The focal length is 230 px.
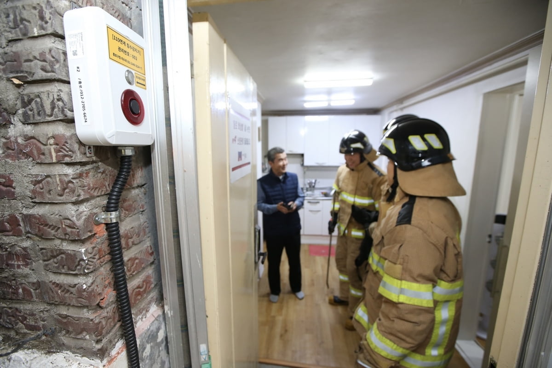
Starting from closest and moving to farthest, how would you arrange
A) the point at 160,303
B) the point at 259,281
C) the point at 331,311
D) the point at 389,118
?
the point at 160,303 → the point at 331,311 → the point at 259,281 → the point at 389,118

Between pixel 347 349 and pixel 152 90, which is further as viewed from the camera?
pixel 347 349

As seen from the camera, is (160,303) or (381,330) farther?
(381,330)

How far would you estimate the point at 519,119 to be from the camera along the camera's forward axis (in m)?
1.66

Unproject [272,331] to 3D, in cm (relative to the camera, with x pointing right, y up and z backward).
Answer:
(-4, -133, -206)

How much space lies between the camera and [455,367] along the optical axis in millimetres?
1694

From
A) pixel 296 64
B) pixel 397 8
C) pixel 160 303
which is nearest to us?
pixel 160 303

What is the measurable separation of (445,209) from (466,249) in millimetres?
1108

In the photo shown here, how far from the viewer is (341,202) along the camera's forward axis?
2227mm

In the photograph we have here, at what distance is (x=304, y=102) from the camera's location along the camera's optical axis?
10.9ft

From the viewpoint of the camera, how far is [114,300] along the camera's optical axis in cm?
51

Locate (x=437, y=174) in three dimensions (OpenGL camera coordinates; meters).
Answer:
(0.73, 0.04, -1.03)

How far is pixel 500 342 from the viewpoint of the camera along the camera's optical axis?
2.06ft

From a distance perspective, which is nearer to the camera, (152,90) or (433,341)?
(152,90)

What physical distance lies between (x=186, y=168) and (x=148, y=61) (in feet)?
0.84

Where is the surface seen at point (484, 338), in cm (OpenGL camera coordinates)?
(176, -131, -193)

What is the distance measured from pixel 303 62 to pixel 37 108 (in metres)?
1.57

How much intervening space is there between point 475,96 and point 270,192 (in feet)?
5.96

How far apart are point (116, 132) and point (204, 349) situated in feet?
2.06

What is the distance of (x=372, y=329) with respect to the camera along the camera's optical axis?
1.03 metres

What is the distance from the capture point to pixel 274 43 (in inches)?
52.5

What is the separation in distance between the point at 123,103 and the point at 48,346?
1.79ft

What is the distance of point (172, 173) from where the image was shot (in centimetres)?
58
